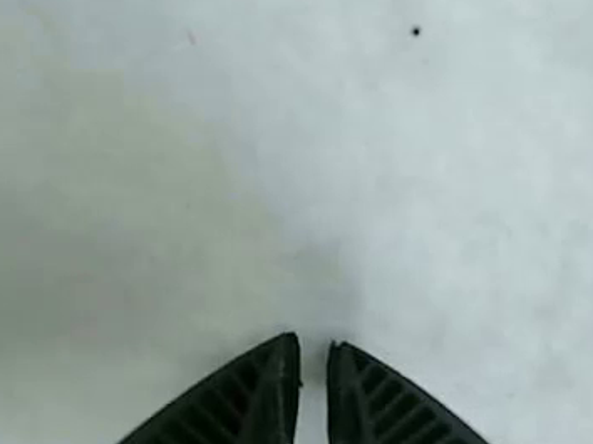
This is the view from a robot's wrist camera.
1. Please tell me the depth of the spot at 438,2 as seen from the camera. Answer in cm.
Roughly 12.8 centimeters.
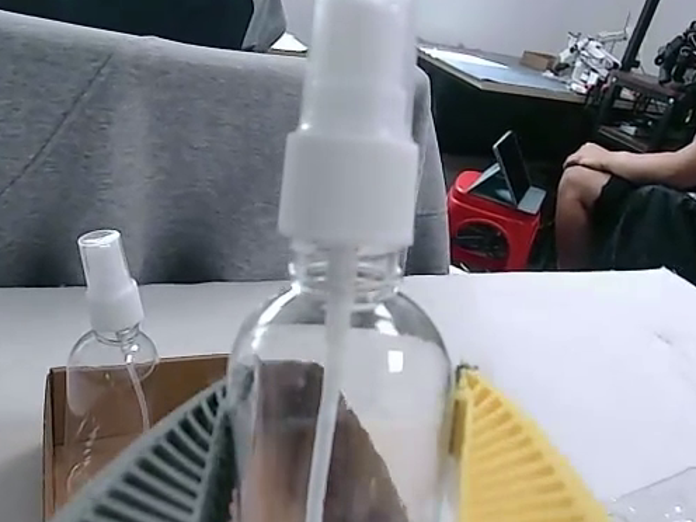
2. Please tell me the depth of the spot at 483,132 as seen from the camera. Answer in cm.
Roughly 272.1 centimeters.
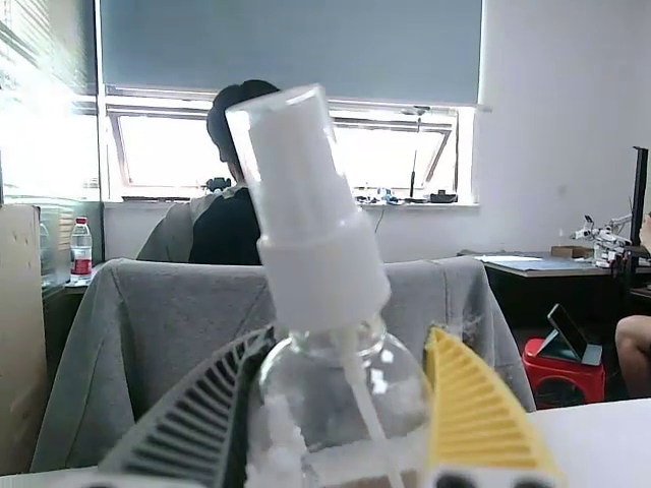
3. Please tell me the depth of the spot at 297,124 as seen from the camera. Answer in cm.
Roughly 11.4 centimeters.
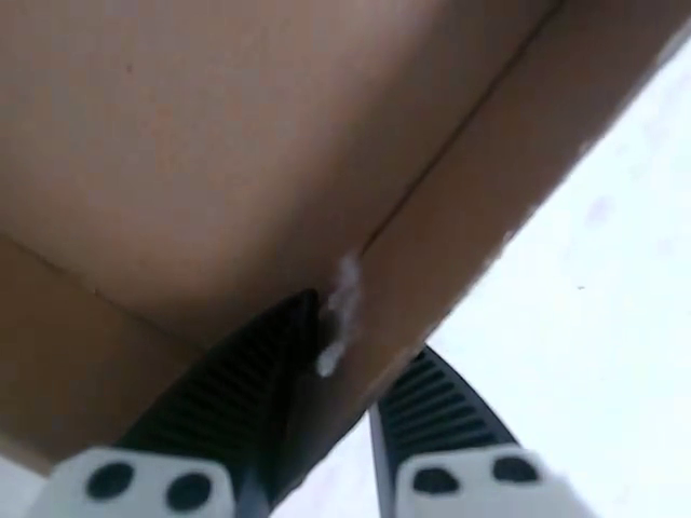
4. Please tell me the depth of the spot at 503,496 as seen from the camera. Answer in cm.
Roughly 7.2 centimeters.
